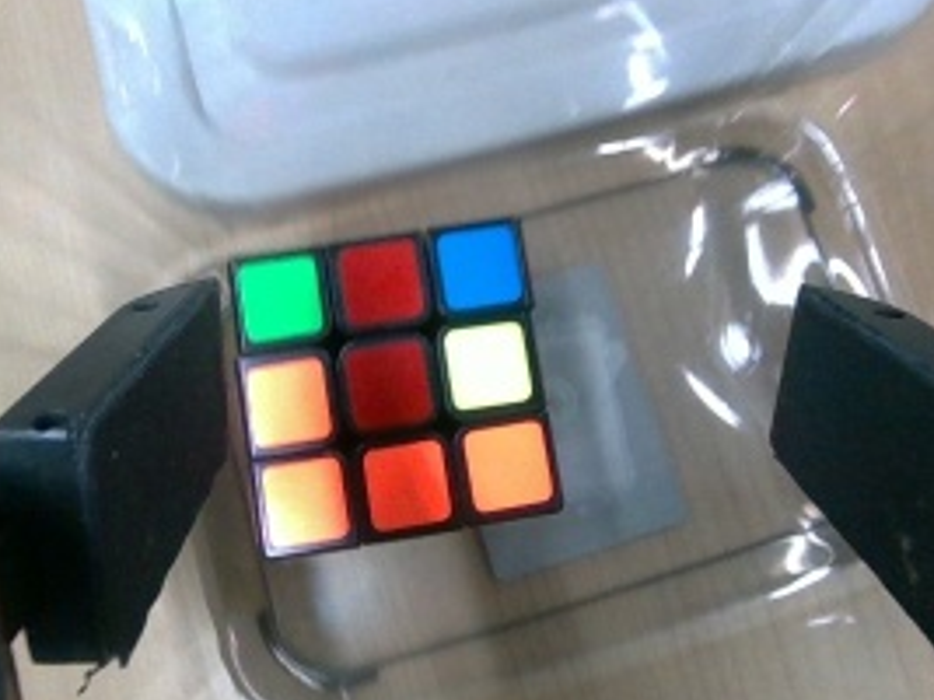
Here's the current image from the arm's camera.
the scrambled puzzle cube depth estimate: 0.145 metres.
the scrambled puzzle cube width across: 0.056 metres.
